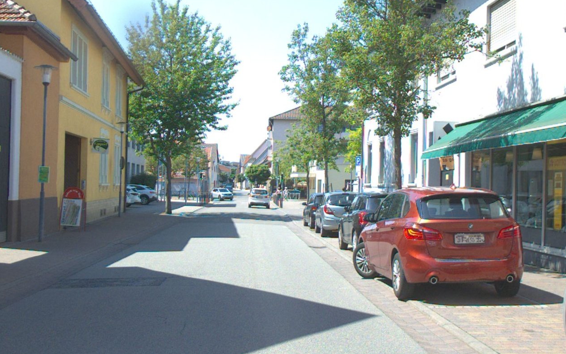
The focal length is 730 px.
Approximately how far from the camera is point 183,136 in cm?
4397

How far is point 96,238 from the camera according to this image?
19.7 meters

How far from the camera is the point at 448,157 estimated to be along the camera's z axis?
20.4 metres

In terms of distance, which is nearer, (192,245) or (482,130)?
(482,130)

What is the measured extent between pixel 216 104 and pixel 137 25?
678 cm

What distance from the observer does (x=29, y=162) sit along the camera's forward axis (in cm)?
1999

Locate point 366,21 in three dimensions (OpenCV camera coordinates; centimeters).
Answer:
(167, -296, 1459)

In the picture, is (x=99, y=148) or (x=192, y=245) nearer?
(x=192, y=245)

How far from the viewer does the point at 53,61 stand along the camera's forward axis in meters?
22.4

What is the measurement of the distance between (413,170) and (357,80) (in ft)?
39.7

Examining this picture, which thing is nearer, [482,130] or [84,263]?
[84,263]

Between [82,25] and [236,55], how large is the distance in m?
15.1

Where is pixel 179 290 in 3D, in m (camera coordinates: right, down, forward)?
(-1.39, 1.46, 9.77)

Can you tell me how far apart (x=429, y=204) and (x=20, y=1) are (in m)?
13.2

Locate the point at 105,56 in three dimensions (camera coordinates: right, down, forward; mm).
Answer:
(-7952, -5105, 32350)

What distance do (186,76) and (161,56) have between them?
6.32 feet

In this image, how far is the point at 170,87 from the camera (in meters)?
40.2

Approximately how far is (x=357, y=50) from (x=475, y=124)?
4474 millimetres

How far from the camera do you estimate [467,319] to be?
815 cm

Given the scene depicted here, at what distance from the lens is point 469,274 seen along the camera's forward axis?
396 inches

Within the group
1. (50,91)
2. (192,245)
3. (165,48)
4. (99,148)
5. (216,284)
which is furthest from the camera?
(165,48)

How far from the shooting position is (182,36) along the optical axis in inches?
1660

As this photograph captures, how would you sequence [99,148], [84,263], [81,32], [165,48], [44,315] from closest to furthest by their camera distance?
[44,315], [84,263], [81,32], [99,148], [165,48]
